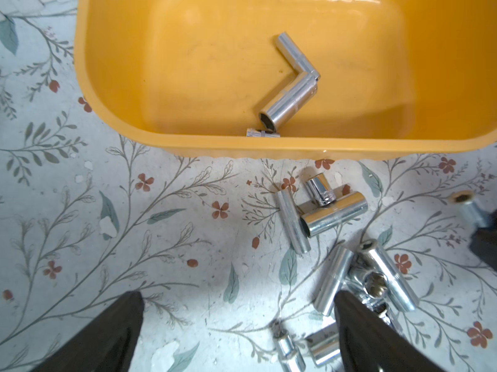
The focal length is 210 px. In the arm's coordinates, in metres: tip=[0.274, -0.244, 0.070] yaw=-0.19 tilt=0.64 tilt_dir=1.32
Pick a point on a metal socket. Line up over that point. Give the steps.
Metal socket: at (291, 220)
Where the gripper would land: (241, 270)
Gap right in the picture ≈ 0.038 m
Gap up in the picture ≈ 0.035 m
Picture right, in the arm's axes = (cos(yaw), sin(yaw)) = (cos(-0.19), sin(-0.19)) = (0.982, -0.189)
Picture up, in the arm's axes = (-sin(yaw), cos(yaw)) = (0.189, 0.982)
Move = gap right × picture right + gap up × picture up = 0.038 × (0.982, -0.189) + 0.035 × (0.189, 0.982) = (0.044, 0.027) m
New position = tip + move = (0.274, -0.244) + (0.044, 0.027) = (0.318, -0.217) m
Length of the move = √(0.044² + 0.027²) = 0.052 m
Lined up before the move (within 0.02 m)? 0.052 ≥ 0.02, so no
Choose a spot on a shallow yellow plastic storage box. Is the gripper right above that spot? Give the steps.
Shallow yellow plastic storage box: at (421, 66)
Where the gripper would land: (241, 270)
Gap right in the picture ≈ 0.149 m
Gap up in the picture ≈ 0.151 m
Picture right, in the arm's axes = (cos(yaw), sin(yaw)) = (cos(-0.19), sin(-0.19)) = (0.982, -0.189)
Picture up, in the arm's axes = (-sin(yaw), cos(yaw)) = (0.189, 0.982)
Move = gap right × picture right + gap up × picture up = 0.149 × (0.982, -0.189) + 0.151 × (0.189, 0.982) = (0.175, 0.120) m
New position = tip + move = (0.274, -0.244) + (0.175, 0.120) = (0.449, -0.124) m
Length of the move = √(0.175² + 0.120²) = 0.212 m
Lined up (within 0.02 m)? 0.212 ≥ 0.02, so no
